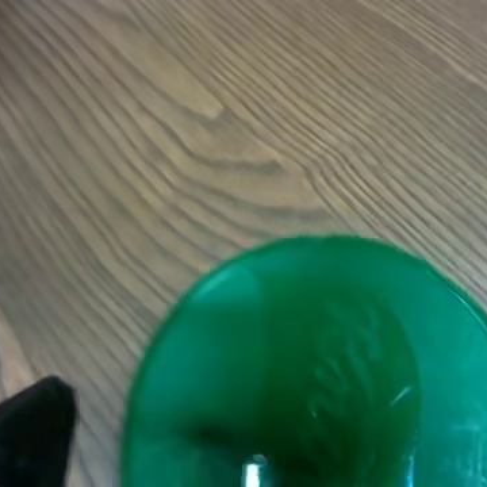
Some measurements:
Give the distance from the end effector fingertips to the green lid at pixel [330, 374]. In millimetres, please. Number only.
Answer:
31
